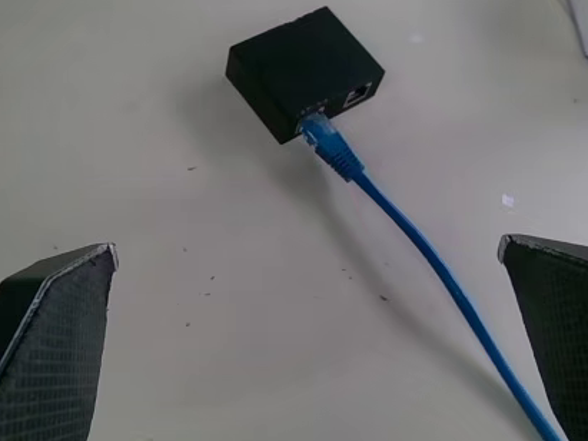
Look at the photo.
### Which one is farther, camera-wise: the point at <225, 297> or the point at <567, 351>?
The point at <225, 297>

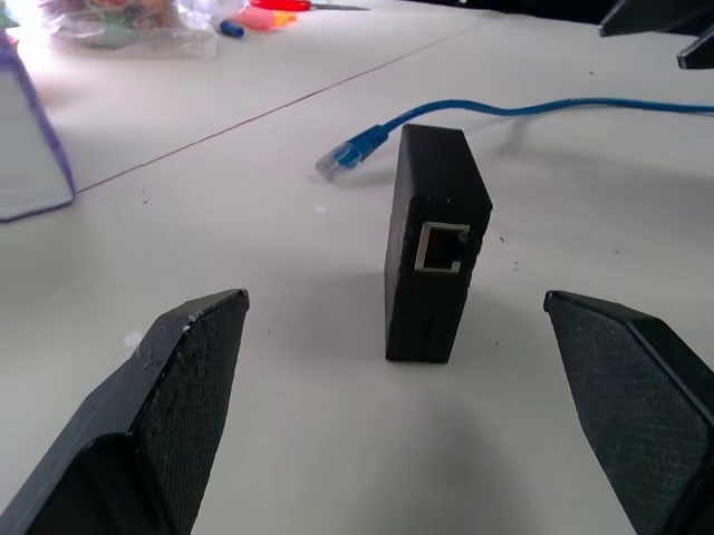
### Which one is farther, camera-wise: the point at <26, 429> or the point at <514, 266>?
The point at <514, 266>

